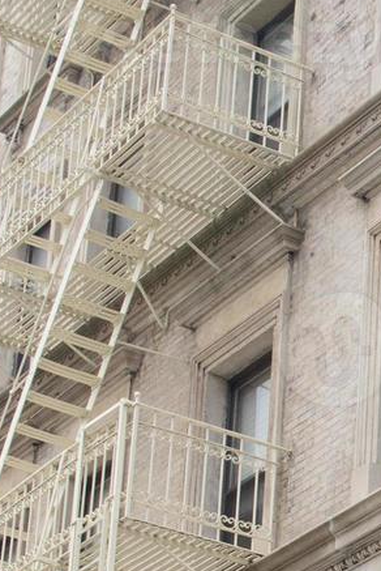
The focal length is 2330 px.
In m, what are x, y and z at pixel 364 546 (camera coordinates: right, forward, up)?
(1.43, 19.12, -2.15)

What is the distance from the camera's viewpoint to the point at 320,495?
799 inches

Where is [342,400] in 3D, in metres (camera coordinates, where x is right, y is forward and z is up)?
(1.34, 20.49, -1.01)

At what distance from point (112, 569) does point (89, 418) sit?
201 inches

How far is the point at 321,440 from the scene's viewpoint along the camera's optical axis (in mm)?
20608

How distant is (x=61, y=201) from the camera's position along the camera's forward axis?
77.9 ft

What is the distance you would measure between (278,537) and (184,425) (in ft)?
8.10

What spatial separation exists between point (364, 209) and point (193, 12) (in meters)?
5.22

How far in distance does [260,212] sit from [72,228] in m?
2.18

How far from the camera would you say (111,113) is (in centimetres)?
2320

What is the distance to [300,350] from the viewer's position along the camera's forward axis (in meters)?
21.5

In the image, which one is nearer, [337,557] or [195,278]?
[337,557]

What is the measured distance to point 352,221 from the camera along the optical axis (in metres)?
21.2

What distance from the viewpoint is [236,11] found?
24.8 metres

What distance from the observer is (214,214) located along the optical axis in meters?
23.0

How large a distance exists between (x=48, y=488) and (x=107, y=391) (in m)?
3.11

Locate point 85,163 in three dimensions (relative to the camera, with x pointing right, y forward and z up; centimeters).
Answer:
(-104, 2317, 120)

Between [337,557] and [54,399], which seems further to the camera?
[54,399]

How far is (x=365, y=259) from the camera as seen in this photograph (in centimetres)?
2075

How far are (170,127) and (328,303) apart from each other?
2324mm
